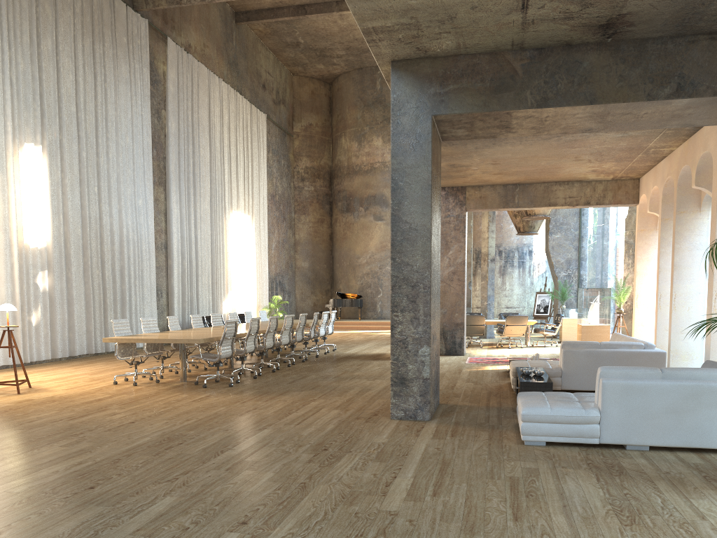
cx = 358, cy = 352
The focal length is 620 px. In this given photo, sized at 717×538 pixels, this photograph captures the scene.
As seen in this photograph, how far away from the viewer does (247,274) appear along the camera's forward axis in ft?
75.7

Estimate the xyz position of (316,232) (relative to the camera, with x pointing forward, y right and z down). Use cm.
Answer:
(2945, -199, -571)

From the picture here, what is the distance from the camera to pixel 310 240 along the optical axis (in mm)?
29294

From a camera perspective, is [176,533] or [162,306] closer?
[176,533]

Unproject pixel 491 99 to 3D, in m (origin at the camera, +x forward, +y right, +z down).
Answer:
(6.34, 1.37, -2.60)

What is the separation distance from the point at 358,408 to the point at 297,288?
72.8 feet

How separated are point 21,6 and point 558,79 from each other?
11110 millimetres

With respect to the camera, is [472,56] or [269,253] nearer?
[472,56]

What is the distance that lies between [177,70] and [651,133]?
13805mm

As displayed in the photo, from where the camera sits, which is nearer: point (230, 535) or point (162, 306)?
point (230, 535)

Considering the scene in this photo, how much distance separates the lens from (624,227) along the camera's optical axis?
3734 cm

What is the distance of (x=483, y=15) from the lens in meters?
5.48

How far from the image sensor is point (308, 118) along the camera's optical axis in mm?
28770

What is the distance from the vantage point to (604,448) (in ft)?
18.1

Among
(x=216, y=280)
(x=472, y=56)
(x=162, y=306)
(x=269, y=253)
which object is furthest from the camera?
(x=269, y=253)

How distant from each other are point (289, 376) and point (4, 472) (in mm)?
6041

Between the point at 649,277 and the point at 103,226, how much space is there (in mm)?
12461

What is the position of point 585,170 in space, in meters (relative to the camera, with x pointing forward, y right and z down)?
(12.24, 4.50, -3.61)

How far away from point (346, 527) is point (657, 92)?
5218 millimetres

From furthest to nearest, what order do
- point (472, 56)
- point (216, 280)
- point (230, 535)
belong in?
1. point (216, 280)
2. point (472, 56)
3. point (230, 535)

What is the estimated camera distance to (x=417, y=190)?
21.6 feet

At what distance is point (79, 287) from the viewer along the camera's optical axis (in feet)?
45.2

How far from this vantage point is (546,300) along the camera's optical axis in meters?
22.7
